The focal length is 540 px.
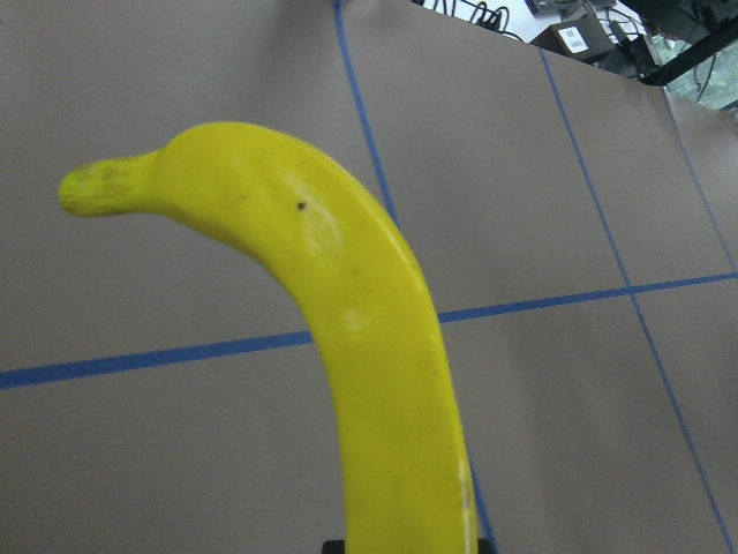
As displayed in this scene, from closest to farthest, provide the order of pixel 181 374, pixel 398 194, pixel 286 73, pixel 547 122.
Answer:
pixel 181 374 < pixel 286 73 < pixel 398 194 < pixel 547 122

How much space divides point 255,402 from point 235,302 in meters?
0.076

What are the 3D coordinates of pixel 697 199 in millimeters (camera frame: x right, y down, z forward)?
(605, -148, 985)

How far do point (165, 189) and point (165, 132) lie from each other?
302mm

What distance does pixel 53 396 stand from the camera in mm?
320

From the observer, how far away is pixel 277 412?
0.396 m

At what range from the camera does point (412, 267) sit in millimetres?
135

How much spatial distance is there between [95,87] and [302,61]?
7.93 inches

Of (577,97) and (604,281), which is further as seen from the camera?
(577,97)

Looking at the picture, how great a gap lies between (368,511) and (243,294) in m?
0.305

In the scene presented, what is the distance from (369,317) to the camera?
0.124 m

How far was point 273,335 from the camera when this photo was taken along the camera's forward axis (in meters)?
0.415

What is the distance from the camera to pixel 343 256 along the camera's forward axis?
0.412ft

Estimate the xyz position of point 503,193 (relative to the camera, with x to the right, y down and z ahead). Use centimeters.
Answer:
(16.2, -10.4, 64.6)

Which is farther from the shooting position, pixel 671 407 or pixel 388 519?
pixel 671 407

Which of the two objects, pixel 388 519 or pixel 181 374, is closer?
pixel 388 519

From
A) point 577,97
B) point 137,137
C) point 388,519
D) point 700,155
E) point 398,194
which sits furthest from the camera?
point 700,155

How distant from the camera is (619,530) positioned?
56.6cm

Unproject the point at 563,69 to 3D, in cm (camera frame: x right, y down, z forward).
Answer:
(30.7, -33.1, 84.5)

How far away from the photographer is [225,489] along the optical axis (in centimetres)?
35.8

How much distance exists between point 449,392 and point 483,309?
0.440 meters

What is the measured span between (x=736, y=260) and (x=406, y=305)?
1.113 m

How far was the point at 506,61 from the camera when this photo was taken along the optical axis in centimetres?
75.2
